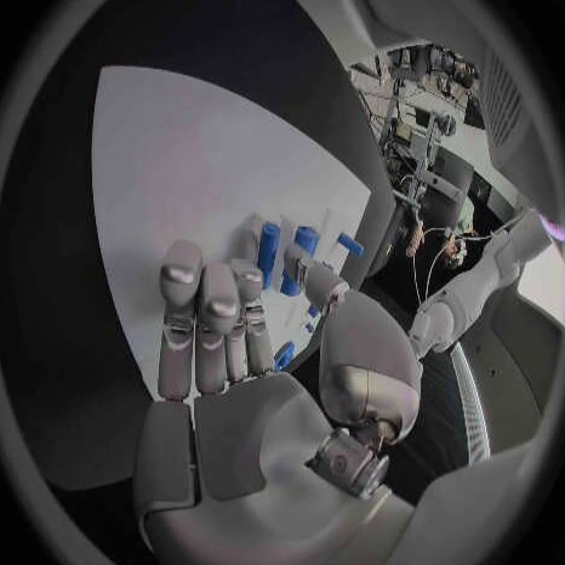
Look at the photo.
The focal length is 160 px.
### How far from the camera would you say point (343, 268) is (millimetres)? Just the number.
377

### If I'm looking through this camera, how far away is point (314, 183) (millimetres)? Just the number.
162

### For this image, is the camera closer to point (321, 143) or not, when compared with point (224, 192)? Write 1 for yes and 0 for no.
0

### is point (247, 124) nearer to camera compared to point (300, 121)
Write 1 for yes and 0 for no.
1

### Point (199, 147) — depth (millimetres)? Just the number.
77

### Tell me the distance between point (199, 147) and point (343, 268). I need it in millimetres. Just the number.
361

